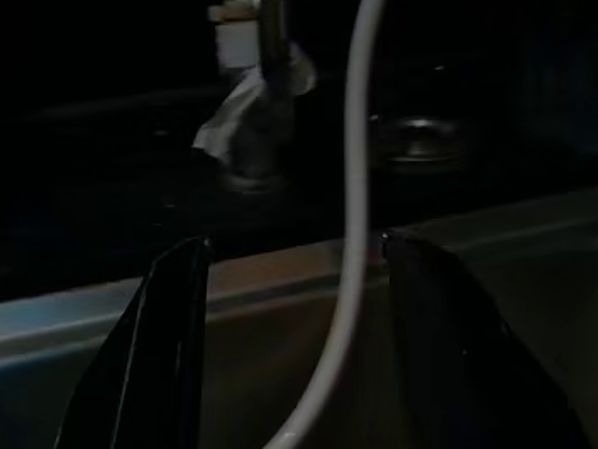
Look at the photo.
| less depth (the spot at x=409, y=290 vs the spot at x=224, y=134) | spot at x=409, y=290 |
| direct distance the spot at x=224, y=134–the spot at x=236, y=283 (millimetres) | 77 |
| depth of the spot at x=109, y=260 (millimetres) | 337 |
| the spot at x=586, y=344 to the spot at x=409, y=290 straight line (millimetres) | 341 |
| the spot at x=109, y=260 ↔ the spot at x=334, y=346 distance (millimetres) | 120 |
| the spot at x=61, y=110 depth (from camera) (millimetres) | 381 |
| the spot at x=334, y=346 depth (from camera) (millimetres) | 350 |
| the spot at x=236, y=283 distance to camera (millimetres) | 350 |
